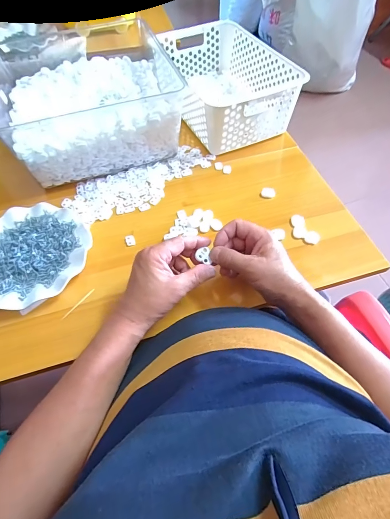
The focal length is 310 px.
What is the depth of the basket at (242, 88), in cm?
64.7
